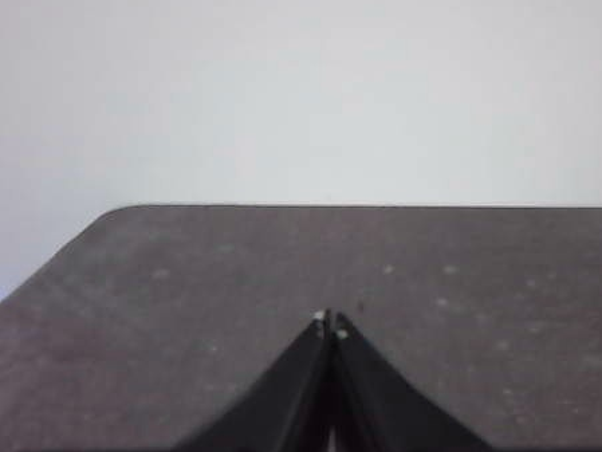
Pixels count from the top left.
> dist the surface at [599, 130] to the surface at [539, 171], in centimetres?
Close to 8.7 cm.
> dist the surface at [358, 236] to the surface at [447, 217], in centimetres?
Close to 13.0 cm.
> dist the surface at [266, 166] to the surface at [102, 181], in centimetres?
Close to 21.9 cm.
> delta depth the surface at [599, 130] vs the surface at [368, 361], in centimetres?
Approximately 64.6 cm.
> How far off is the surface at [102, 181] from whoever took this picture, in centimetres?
Looks like 82.3 cm.
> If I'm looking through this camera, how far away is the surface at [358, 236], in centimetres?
That's 72.2 cm.
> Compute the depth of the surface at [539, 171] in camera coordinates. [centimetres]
Close to 77.9 cm.
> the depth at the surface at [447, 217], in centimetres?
Around 77.0 cm.
